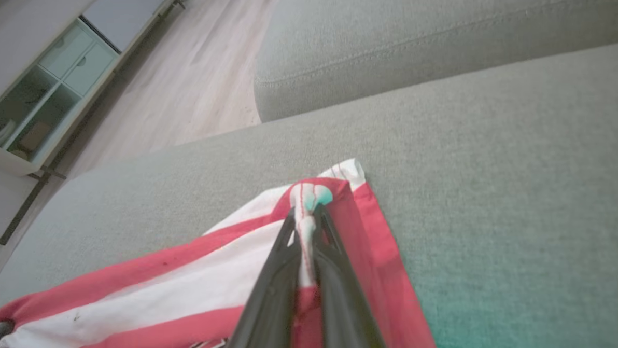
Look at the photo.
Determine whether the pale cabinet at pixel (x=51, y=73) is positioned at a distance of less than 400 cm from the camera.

yes

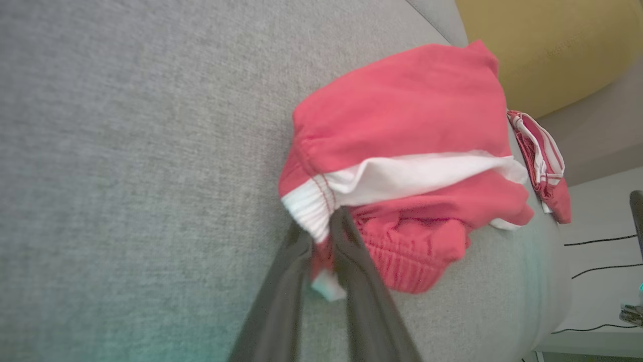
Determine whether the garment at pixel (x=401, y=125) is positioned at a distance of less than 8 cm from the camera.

no

